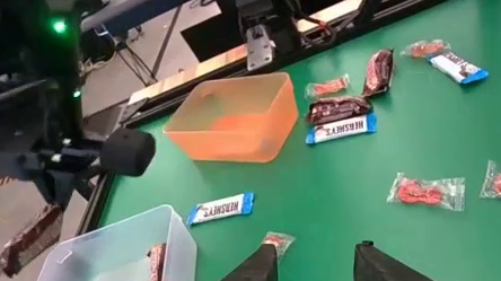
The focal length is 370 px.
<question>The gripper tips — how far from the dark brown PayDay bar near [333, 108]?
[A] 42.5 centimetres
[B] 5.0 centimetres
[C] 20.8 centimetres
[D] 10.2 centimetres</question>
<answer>[A]</answer>
